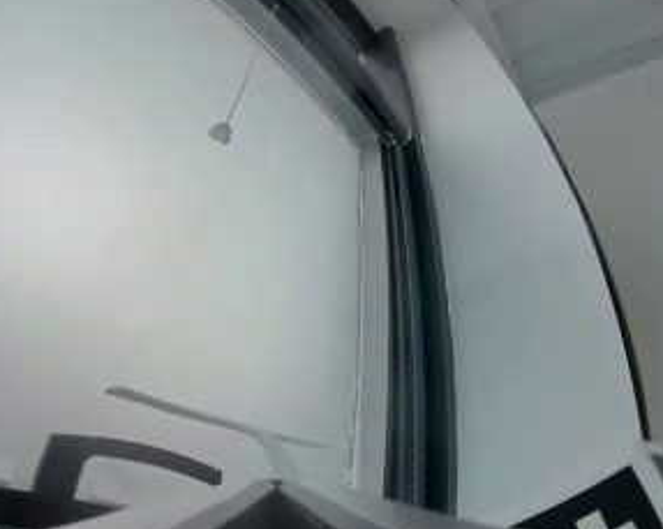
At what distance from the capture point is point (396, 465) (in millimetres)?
407

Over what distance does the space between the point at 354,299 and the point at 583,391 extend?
35.4cm

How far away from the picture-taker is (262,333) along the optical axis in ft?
1.21

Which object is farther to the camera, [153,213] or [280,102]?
[280,102]

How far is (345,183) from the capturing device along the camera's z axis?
2.216ft

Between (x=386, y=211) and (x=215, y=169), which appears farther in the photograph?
(x=386, y=211)

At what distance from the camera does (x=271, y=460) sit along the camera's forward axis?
0.32m

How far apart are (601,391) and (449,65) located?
0.88 meters

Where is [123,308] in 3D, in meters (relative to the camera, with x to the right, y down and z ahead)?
(-0.164, 0.031, 0.246)

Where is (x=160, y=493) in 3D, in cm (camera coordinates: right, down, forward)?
(-12.1, 16.4, 19.9)

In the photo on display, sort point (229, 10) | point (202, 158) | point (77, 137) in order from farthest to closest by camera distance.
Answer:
point (229, 10)
point (202, 158)
point (77, 137)

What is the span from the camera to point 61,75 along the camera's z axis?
257 millimetres

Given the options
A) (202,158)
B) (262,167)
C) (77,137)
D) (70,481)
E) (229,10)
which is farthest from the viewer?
(229,10)

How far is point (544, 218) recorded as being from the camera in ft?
1.80

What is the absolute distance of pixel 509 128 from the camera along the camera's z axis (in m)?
0.68

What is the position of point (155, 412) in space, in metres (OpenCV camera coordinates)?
(-0.138, 0.115, 0.236)

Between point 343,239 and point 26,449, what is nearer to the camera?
point 26,449

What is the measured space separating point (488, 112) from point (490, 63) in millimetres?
186

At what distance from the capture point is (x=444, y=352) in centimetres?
50.6

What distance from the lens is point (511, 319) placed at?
1.656ft

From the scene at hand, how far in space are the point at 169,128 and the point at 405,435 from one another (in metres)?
0.47

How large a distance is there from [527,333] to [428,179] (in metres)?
0.40

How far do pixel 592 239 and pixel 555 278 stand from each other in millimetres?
87
